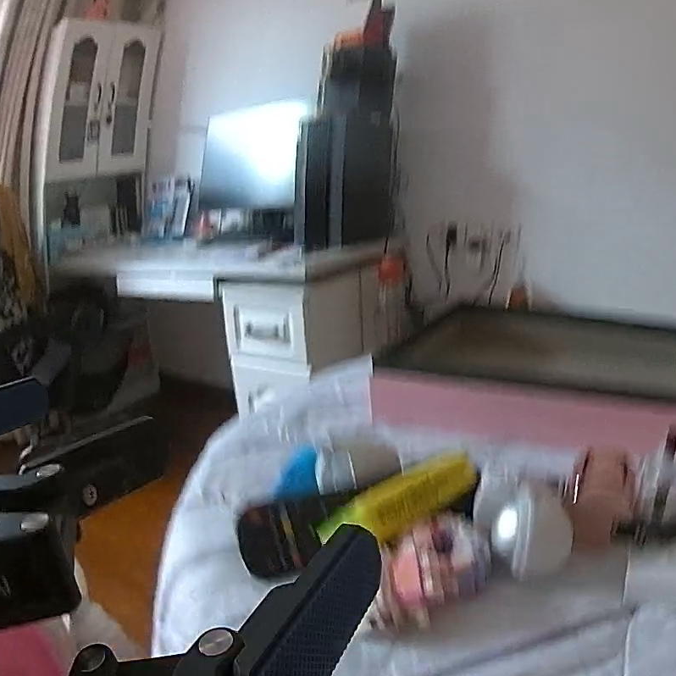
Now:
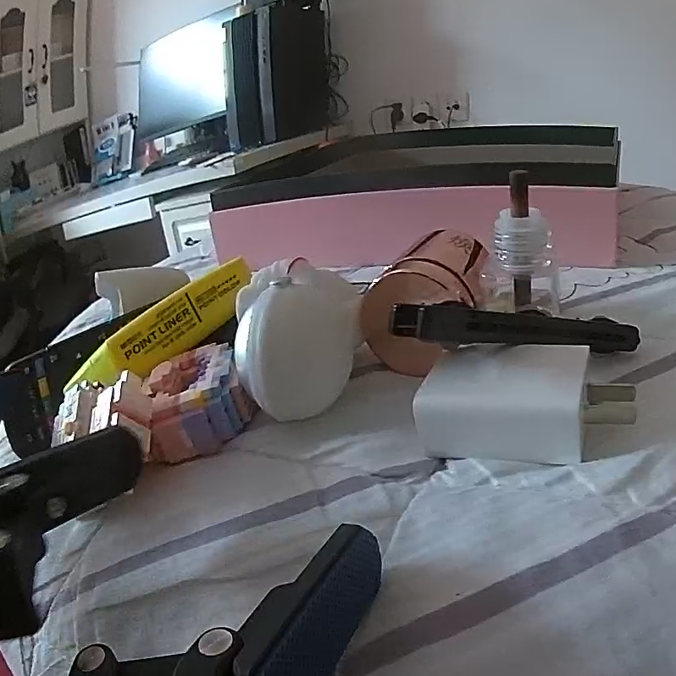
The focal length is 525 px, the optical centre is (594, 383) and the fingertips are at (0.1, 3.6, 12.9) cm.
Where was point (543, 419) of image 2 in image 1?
out of view
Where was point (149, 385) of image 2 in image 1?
[420, 548]
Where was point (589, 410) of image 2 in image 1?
out of view
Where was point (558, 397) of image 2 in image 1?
out of view
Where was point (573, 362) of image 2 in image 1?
out of view
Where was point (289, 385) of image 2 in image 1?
[541, 562]
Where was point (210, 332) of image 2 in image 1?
[444, 504]
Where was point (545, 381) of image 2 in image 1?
out of view
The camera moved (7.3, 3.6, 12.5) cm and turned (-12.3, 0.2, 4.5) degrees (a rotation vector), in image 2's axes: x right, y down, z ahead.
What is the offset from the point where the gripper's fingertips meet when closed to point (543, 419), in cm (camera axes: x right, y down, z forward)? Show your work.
Match in image 1: out of view, so can't triangulate
Depth by eye ≈ 14.4 cm
Right of the camera = (x − centre x) × depth / focal length = (543 − 594) × 14.4 / 525 = -1.4 cm
Down from the camera = (y − centre y) × depth / focal length = (419 − 383) × 14.4 / 525 = 1.0 cm
Offset = (right, down, depth) − fingertips = (-1.4, 1.0, 14.4) − (0.1, 3.6, 12.9) = (-1.5, -2.6, 1.5) cm
Between the fingers? no
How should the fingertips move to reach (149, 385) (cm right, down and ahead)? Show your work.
Match in image 1: (420, 548)
Lens distortion: too large to triangulate
Depth by eye ≈ 13.8 cm
Right of the camera ≈ -16.1 cm
Down from the camera ≈ 0.1 cm
Offset = (right, down, depth) − fingertips = (-16.1, 0.1, 13.8) − (0.1, 3.6, 12.9) = (-16.2, -3.5, 0.9) cm
Between the fingers? no
